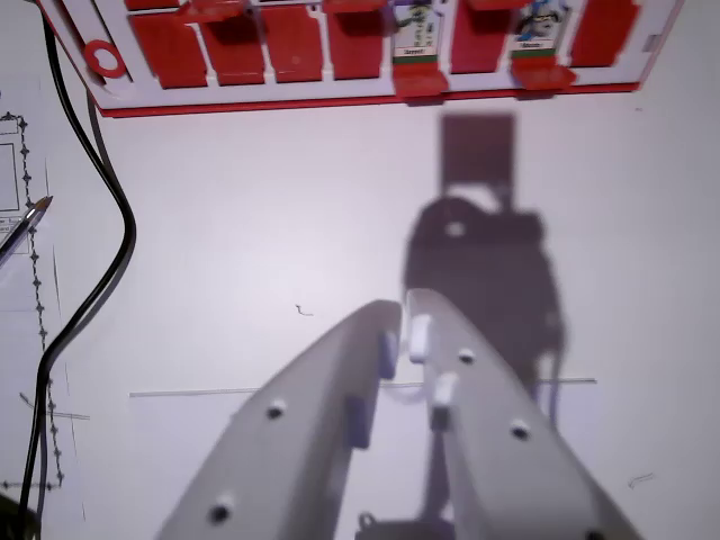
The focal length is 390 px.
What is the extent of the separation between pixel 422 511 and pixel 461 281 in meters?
0.153

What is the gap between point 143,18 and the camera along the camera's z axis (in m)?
0.191

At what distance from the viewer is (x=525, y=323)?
0.798 feet

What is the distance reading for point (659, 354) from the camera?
9.55 inches

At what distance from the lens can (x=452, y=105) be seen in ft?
0.767

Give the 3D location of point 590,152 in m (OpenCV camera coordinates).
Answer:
(0.137, -0.062, 0.235)

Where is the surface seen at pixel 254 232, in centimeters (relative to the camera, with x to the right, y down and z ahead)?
(-6.6, -1.4, 24.2)

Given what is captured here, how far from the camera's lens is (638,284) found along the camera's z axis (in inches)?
9.44

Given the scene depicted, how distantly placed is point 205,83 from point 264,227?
0.284ft

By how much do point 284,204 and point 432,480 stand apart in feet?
0.662

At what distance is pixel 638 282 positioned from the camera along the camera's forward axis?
0.786 ft

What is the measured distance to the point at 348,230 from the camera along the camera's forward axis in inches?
9.49

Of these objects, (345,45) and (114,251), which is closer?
(345,45)

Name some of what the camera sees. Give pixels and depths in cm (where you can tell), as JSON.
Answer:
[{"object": "printed sheet", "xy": [17, 168], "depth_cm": 24.2}, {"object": "white table", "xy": [259, 226], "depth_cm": 24.2}, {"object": "pen", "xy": [25, 226], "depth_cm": 24.4}, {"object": "black cable", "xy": [108, 270]}]

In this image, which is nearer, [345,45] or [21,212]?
[345,45]

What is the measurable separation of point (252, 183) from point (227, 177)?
16 millimetres

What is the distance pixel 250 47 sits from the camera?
203 mm
